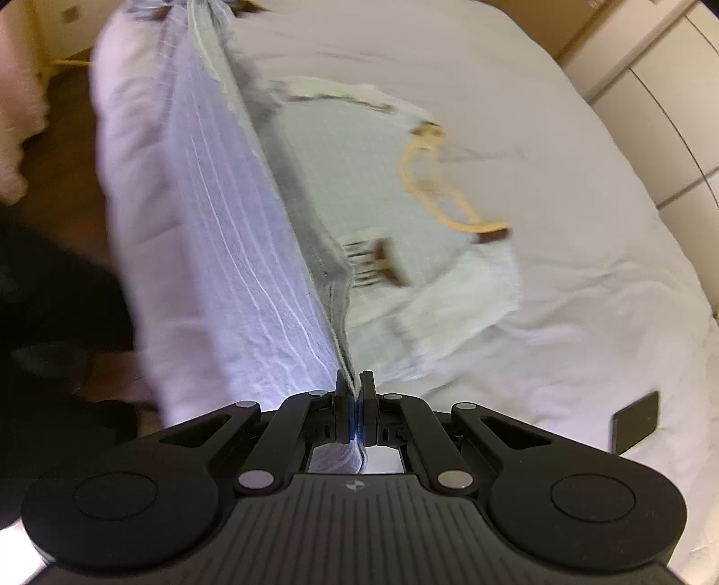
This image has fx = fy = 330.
[request] Compute the norm of the vector from the spot at x=359, y=179 to the spot at x=575, y=270.
[reply] around 43 cm
[request] From where the camera stands, is the spot at x=359, y=179 or the spot at x=501, y=520 closer?
[reply] the spot at x=501, y=520
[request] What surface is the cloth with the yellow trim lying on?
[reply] It is lying on a bed-like surface covered with a wrinkled white sheet.
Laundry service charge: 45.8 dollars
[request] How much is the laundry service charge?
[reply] 45.8 dollars
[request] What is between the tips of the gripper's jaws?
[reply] A piece of bluish-grey striped fabric is between the tips of the jaws.
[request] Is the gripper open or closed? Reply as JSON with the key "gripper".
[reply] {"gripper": "closed"}
